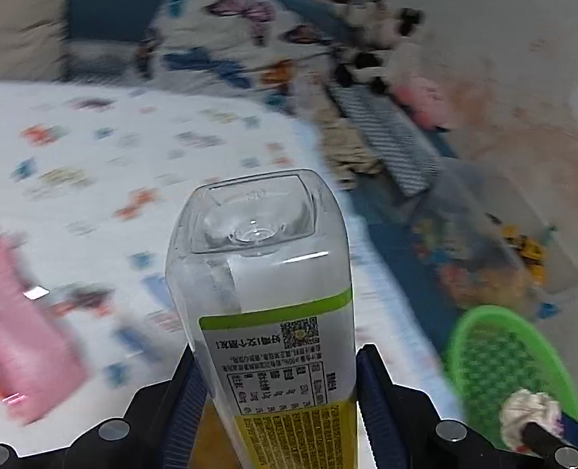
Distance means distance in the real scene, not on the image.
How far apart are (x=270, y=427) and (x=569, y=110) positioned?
1190 mm

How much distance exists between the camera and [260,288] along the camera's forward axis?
0.304 feet

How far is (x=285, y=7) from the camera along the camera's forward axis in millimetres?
1176

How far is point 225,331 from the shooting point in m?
0.097

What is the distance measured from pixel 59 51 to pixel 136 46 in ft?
0.785

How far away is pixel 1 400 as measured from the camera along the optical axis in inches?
8.13

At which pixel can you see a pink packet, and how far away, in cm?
(11, 324), 22.0 cm

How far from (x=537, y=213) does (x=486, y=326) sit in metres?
0.698

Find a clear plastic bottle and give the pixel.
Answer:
(273,331)

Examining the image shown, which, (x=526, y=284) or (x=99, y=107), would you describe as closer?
(x=99, y=107)

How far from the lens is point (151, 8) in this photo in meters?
1.020

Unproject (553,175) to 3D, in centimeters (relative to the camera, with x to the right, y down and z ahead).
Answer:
(73.6, -17.0, 97.6)

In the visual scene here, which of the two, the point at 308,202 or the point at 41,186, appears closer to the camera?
the point at 308,202

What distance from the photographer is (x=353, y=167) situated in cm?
120.8

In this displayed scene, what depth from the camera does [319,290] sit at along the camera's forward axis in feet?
0.309

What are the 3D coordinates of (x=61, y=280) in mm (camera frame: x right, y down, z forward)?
(-178, 35, 288)

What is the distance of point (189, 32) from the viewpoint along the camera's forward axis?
103.5cm

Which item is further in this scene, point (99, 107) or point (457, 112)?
point (457, 112)

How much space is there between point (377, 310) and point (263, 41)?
0.984 metres
